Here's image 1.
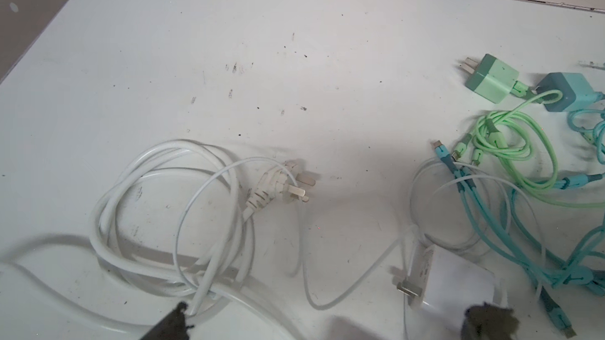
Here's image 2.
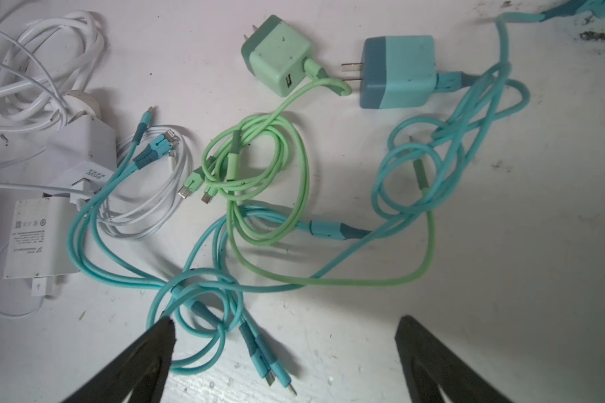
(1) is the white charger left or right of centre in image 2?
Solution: left
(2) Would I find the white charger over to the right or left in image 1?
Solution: right
